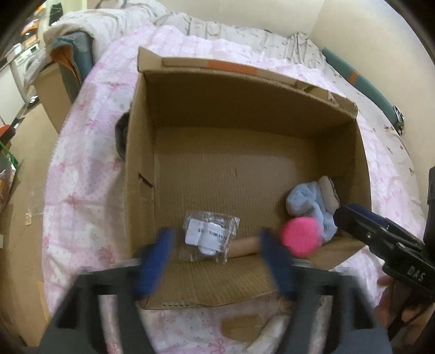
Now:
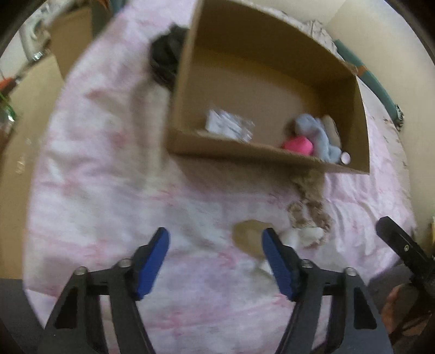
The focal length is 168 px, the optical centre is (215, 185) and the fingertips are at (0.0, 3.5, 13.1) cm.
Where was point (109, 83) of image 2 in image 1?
[83, 190]
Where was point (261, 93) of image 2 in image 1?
[246, 173]
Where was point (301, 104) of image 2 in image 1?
[294, 168]
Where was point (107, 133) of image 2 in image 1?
[95, 251]
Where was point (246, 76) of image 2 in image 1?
[226, 154]
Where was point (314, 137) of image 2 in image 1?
[309, 216]
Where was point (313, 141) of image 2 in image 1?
[309, 221]
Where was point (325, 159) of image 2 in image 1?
[321, 239]
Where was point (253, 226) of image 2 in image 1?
[239, 325]
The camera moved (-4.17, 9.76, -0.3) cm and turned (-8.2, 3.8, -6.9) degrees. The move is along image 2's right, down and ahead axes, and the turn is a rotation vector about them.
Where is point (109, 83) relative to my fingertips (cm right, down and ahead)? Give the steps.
In image 1: (83, 190)
Lens distortion: too large to triangulate
Depth by eye ~ 16.5 cm
Right of the camera ~ -14.5 cm
Down from the camera ~ -14.1 cm
From the fingertips = (right, down, depth) - fingertips = (-14.5, -14.1, 16.5) - (0.0, 3.5, 13.1) = (-14.5, -17.6, 3.4) cm
Would the fingertips close on that exact spot? no
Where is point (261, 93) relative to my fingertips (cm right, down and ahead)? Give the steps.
In image 1: (246, 173)
Lens distortion: too large to triangulate
Depth by eye ~ 22.4 cm
Right of the camera ~ 7.1 cm
Down from the camera ~ -14.1 cm
From the fingertips = (right, down, depth) - fingertips = (7.1, -14.1, 22.4) - (0.0, 3.5, 13.1) = (7.1, -17.6, 9.3) cm
Would the fingertips close on that exact spot? no
